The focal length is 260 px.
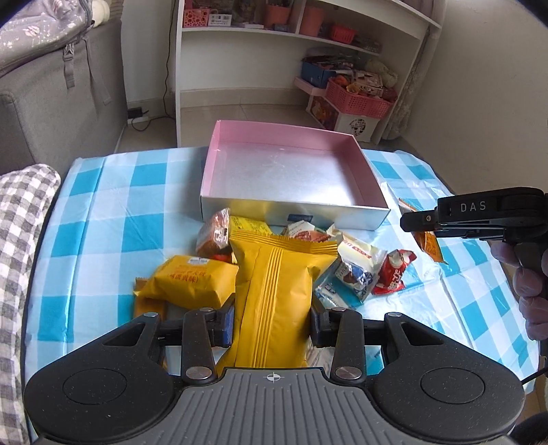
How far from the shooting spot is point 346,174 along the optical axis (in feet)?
1.404

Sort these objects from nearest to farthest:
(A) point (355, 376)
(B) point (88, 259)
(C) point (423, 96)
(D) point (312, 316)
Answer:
(A) point (355, 376) < (D) point (312, 316) < (B) point (88, 259) < (C) point (423, 96)

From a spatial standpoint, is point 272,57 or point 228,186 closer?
point 228,186

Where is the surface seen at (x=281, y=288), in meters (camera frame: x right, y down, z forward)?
(0.003, 0.025, 0.123)

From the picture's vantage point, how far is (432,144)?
3.194ft

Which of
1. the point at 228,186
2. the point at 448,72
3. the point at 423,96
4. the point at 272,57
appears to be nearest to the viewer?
the point at 228,186

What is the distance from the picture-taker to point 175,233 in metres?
0.300

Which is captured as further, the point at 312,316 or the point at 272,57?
the point at 272,57

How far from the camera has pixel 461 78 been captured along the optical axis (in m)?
0.686

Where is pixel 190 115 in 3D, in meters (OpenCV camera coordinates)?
(-0.401, -0.579, 1.076)

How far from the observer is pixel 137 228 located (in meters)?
0.293

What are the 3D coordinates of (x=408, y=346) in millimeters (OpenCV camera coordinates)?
(42, 34, 67)

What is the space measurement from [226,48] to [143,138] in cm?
57.1

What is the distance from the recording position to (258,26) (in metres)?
0.770

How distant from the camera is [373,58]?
3.194 feet

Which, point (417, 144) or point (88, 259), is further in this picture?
point (417, 144)

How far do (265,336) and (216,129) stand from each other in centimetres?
37.4

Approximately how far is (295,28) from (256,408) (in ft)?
3.908

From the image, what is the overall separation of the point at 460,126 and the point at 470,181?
0.782 feet

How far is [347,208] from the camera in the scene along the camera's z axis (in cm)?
31.8

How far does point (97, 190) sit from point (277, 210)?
272mm

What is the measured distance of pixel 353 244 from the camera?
1.039 ft

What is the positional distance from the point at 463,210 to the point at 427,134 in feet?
3.749
